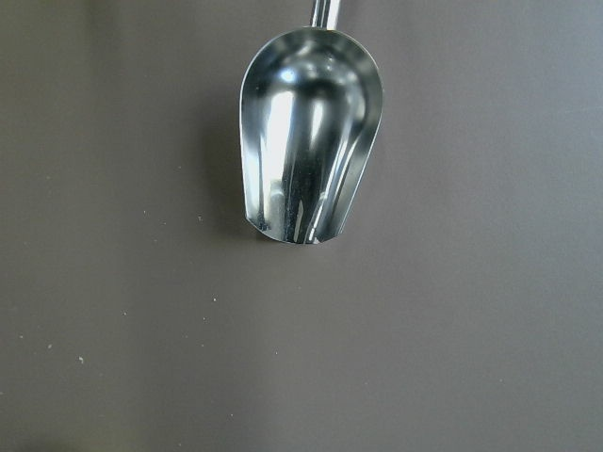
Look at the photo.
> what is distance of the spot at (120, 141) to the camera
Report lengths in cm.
About 34.2 cm from the camera.
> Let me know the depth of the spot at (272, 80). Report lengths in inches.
12.0 in from the camera.
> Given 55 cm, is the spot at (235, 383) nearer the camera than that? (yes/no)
yes
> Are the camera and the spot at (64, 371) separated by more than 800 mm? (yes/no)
no
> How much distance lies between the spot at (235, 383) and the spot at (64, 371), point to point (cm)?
Straight line: 13.3 cm.
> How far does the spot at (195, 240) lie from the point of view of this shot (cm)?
Looks like 33.5 cm.
